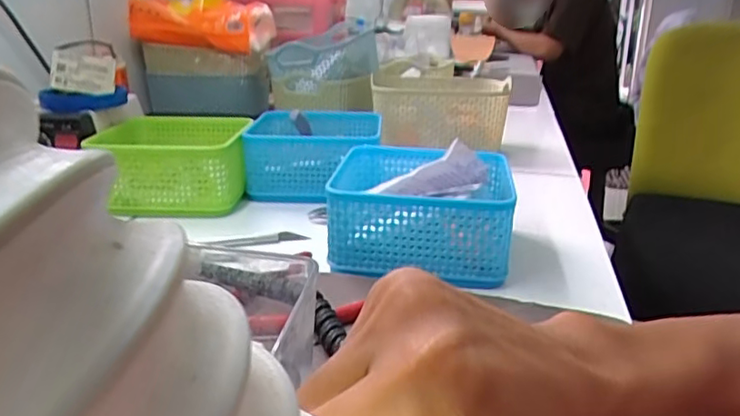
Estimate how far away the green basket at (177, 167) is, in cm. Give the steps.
Endpoints: (81, 146), (242, 146)
Actual size ≈ 15.4 cm
Apparent size = 242 − 81 = 161 px
Focal length ≈ 610 px
Depth = focal length × actual size / apparent size = 610 × 15.4 / 161 = 58.3 cm
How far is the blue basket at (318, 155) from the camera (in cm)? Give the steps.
Endpoints: (242, 142), (379, 143)
Actual size ≈ 13.9 cm
Apparent size = √((379 − 242)² + (143 − 142)²) = 137 px
Depth = focal length × actual size / apparent size = 610 × 13.9 / 137 = 61.9 cm
